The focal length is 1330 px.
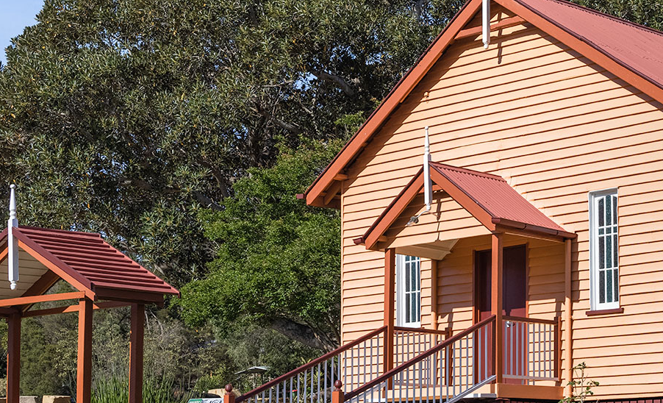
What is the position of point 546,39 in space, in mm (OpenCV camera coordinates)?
(3604, -2720, 22097)

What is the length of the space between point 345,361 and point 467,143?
4.40 m

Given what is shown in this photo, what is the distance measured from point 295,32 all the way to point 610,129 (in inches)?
774

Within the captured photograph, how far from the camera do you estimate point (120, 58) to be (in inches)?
1588

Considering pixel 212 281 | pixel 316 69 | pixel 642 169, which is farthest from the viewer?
pixel 316 69

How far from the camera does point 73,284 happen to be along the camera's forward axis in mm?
17901

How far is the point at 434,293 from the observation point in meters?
23.5

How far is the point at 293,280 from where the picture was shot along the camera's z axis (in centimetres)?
3246

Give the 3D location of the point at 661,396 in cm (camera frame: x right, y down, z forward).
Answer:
(492, 290, 1965)

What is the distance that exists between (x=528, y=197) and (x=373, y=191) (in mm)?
3780

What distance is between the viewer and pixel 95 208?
40.3m

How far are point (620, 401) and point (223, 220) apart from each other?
16.7 metres

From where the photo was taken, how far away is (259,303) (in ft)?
109

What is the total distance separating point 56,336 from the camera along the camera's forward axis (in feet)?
157

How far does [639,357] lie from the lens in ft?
65.7

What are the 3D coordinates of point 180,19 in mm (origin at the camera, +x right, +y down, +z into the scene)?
(-4679, -5660, 41691)

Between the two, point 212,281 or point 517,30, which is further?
point 212,281

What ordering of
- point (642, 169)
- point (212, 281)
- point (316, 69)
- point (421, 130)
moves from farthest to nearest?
point (316, 69)
point (212, 281)
point (421, 130)
point (642, 169)

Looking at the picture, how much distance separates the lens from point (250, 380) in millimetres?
43172

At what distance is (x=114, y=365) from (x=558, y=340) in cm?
2371

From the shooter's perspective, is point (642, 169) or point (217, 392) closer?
point (642, 169)

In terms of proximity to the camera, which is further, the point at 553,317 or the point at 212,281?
the point at 212,281

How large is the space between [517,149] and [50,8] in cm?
2754
